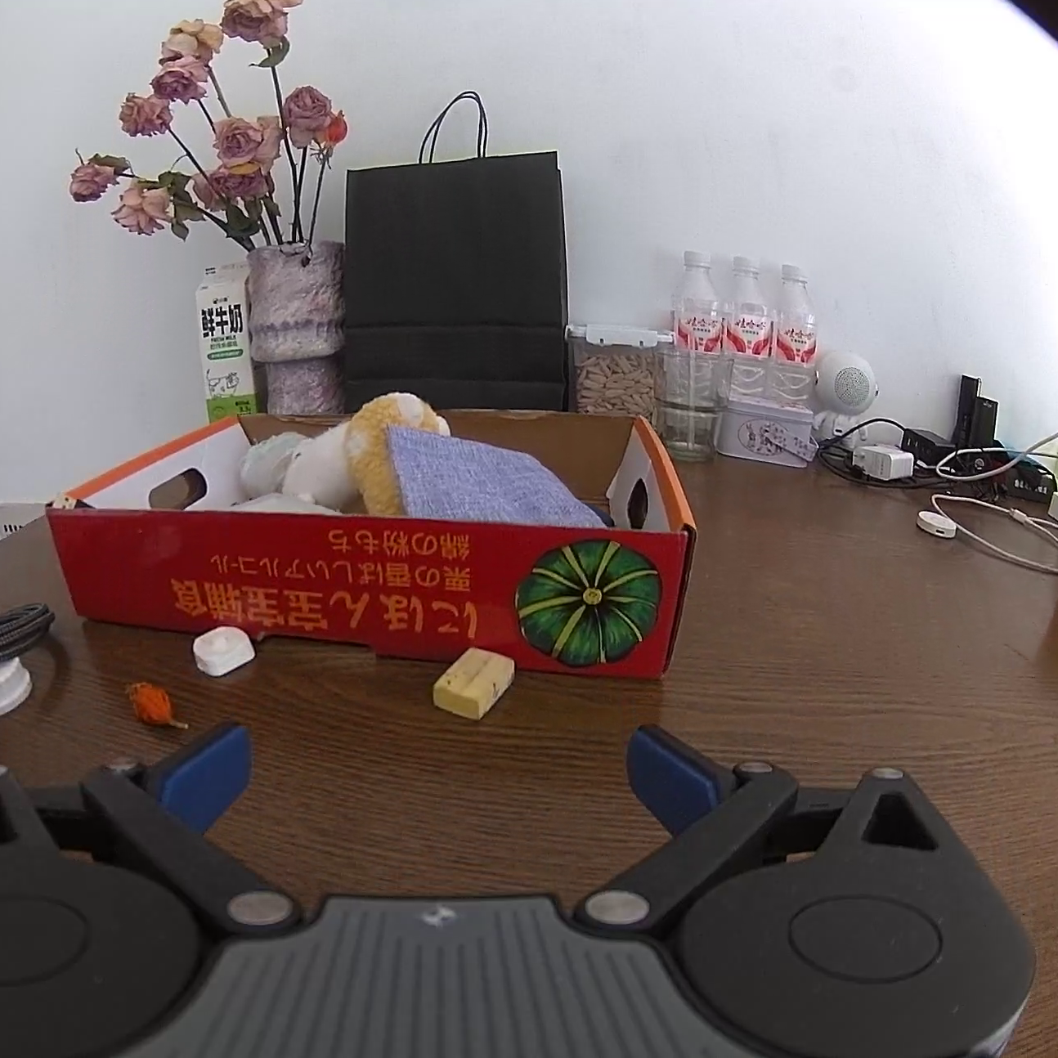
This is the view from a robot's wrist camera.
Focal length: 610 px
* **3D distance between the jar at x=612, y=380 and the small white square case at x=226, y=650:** 51.3 cm.
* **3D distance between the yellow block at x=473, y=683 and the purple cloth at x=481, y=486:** 11.6 cm.
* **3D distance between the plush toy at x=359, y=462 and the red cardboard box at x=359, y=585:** 12.8 cm.
